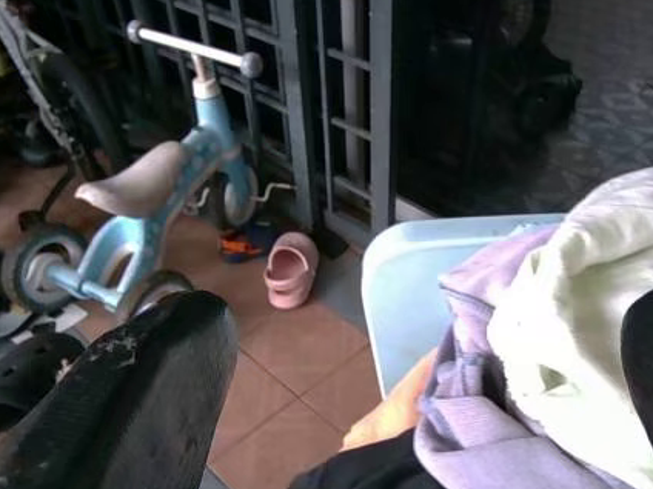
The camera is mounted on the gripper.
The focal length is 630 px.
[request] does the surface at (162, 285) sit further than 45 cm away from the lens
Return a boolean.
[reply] true
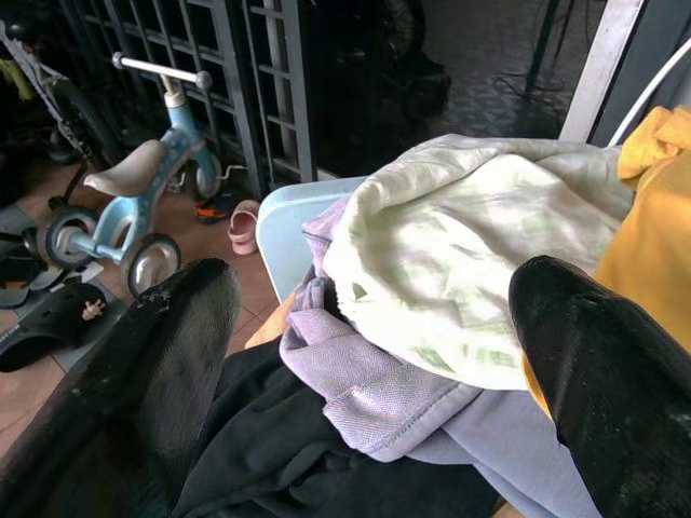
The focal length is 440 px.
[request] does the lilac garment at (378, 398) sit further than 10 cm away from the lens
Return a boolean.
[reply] true
